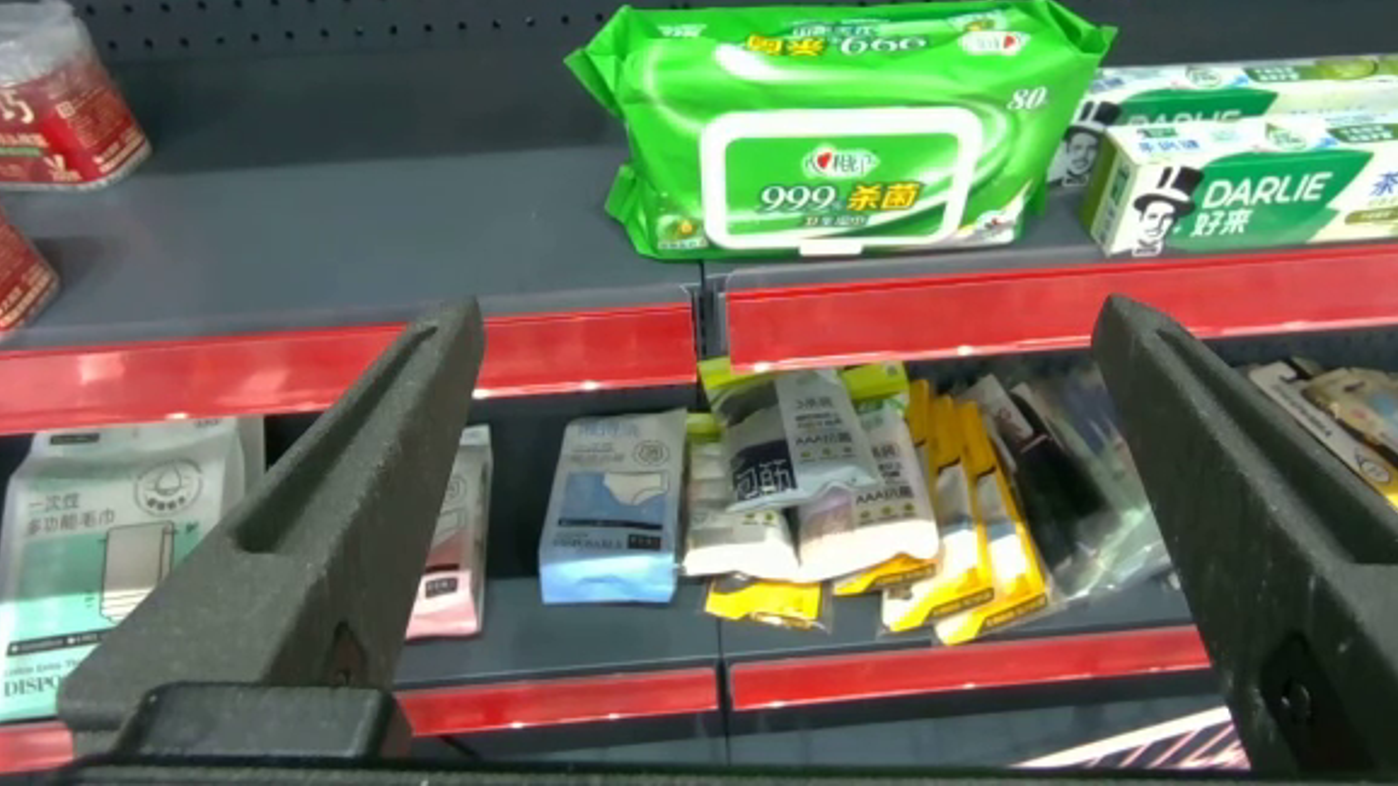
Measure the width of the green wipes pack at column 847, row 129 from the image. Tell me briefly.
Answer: Looks like 92 millimeters.
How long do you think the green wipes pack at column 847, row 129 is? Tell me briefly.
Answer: 153 millimeters, roughly.
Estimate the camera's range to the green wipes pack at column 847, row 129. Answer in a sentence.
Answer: The green wipes pack at column 847, row 129 sits about 272 millimeters away.
